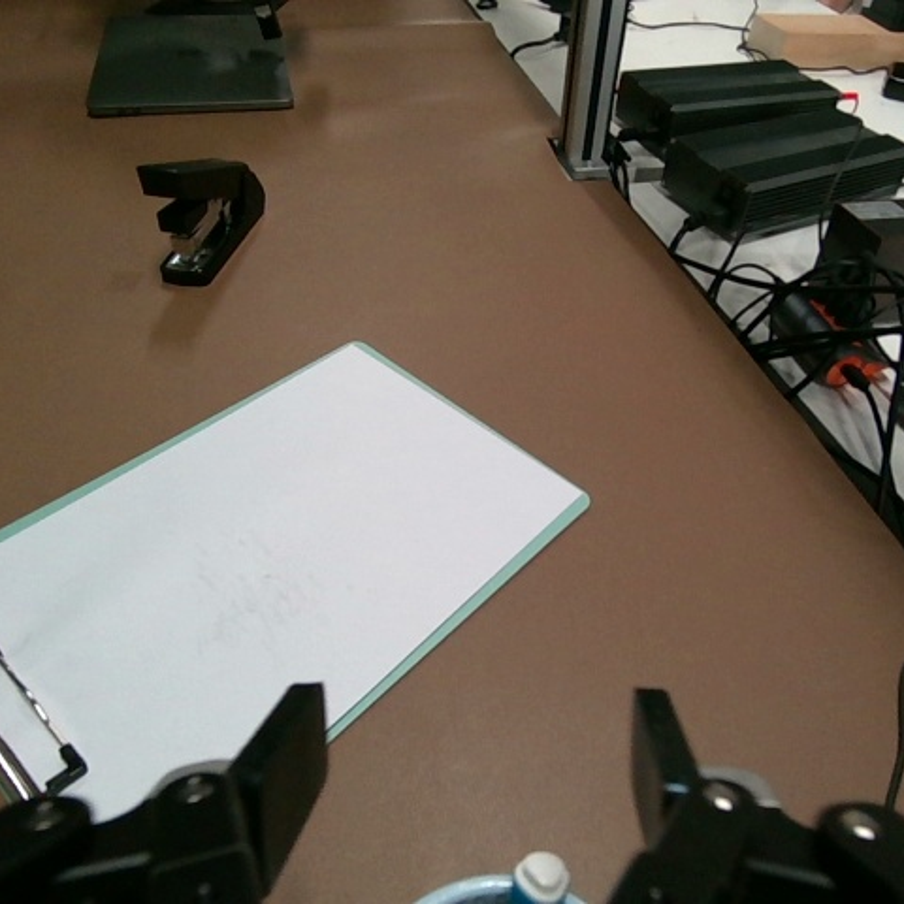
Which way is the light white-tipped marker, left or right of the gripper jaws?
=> right
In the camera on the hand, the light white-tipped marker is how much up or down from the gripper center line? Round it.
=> 2 inches down
